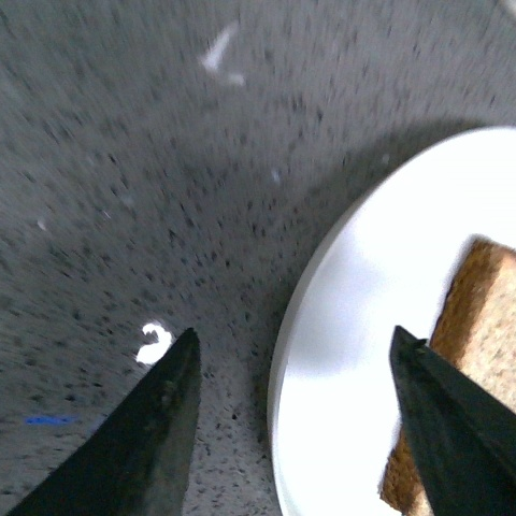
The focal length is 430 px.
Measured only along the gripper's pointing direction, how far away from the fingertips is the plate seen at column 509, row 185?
The approach depth from the fingertips to the plate seen at column 509, row 185 is about 8.7 centimeters.
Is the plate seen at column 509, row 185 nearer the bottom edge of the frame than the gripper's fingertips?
No.
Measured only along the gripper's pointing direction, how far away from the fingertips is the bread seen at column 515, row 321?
The approach depth from the fingertips to the bread seen at column 515, row 321 is about 4.4 centimeters.
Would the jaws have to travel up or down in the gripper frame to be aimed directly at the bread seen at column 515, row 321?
In gripper coordinates, pointing straight at the bread seen at column 515, row 321 requires the gripper to move down.
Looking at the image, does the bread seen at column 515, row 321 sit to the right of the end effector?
yes
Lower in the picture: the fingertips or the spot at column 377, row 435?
The spot at column 377, row 435 is lower in the picture.
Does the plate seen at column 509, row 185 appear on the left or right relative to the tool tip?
The plate seen at column 509, row 185 lies to the gripper's right.
